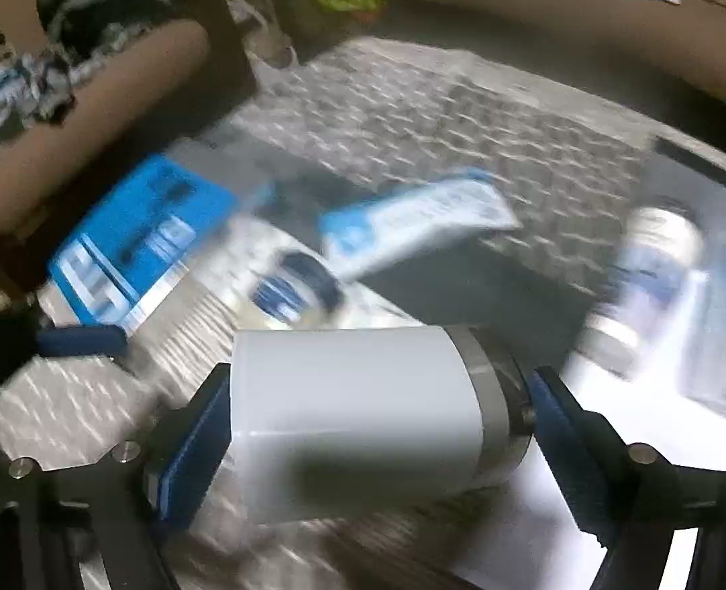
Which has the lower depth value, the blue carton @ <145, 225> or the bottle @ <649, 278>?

Going with the bottle.

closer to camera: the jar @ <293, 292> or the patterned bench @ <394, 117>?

the jar

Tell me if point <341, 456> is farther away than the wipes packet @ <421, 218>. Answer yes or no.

no

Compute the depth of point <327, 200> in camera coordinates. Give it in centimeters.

Somewhere near 42.8 centimetres.

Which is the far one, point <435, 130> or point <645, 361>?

That would be point <435, 130>.

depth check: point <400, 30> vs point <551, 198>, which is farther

Looks like point <400, 30>.

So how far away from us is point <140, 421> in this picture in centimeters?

32.8 centimetres.

